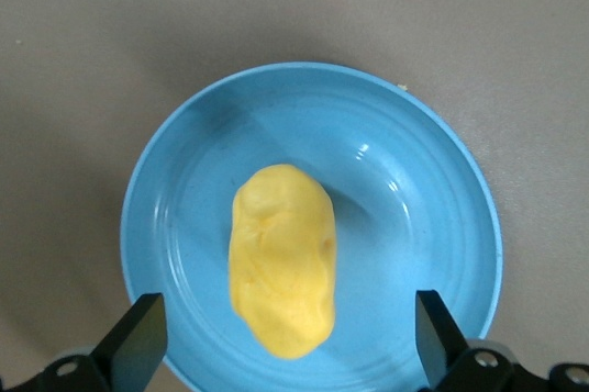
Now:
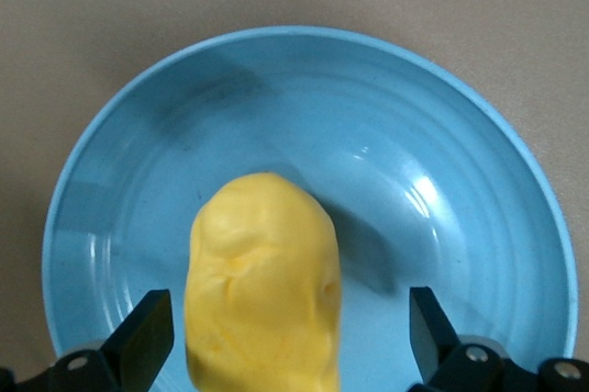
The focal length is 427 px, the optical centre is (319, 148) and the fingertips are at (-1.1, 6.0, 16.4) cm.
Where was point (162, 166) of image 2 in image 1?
[205, 161]
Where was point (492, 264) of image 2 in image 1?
[448, 232]
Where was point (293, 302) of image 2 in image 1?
[302, 250]
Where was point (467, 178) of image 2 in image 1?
[429, 170]
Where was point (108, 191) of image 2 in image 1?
[167, 178]
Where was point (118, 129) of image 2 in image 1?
[176, 133]
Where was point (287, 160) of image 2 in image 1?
[298, 156]
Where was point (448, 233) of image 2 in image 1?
[416, 210]
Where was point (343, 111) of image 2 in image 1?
[340, 121]
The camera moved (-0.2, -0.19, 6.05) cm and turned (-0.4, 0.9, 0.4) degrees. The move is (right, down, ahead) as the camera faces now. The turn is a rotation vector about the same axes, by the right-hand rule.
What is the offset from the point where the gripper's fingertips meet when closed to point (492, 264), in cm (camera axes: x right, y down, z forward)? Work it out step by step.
Same point in image 1: (448, 232)
Lens distortion: small
With the camera's turn undone = (448, 232) rotated by (0.4, -0.9, -0.4) degrees = (441, 228)
Disparity in x = 441 - 492 = -51 px
Pixels from centre = 441 - 319 = 122 px
Depth = (focal length * move right - pixels from centre * move ahead) / disparity = (427 * (-0.2) - 122 * 6.05) / (-51) = (-85.4 - 738.1) / (-51) = -823.5 / (-51) = 16.1 cm
Right of the camera = (x - centre x) * depth / focal length = (492 - 319) * 16.1 / 427 = 6.5 cm
Down from the camera = (y - centre y) * depth / focal length = (264 - 148) * 16.1 / 427 = 4.4 cm
Offset = (right, down, depth) - fingertips = (6.5, 4.4, 16.1) - (-1.1, 6.0, 16.4) = (7.6, -1.6, -0.3) cm
Would closing now pinch that exact spot? no
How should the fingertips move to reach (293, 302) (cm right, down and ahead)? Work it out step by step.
Same point in image 1: (302, 250)
Lens distortion: small
With the camera's turn undone = (302, 250) rotated by (0.4, -0.9, -0.4) degrees = (296, 247)
Disparity in y = 247 - 302 = -55 px
Pixels from centre = 247 - 148 = 99 px
Depth = (focal length * move down - pixels from centre * move ahead) / disparity = (427 * (-0.19) - 99 * 6.05) / (-55) = (-81.13 - 598.95) / (-55) = -680.08 / (-55) = 12.4 cm
Right of the camera = (x - centre x) * depth / focal length = (293 - 319) * 12.4 / 427 = -0.8 cm
Down from the camera = (y - centre y) * depth / focal length = (302 - 148) * 12.4 / 427 = 4.5 cm
Offset = (right, down, depth) - fingertips = (-0.8, 4.5, 12.4) - (-1.1, 6.0, 16.4) = (0.3, -1.5, -4.0) cm
Would closing now pinch that exact spot? no
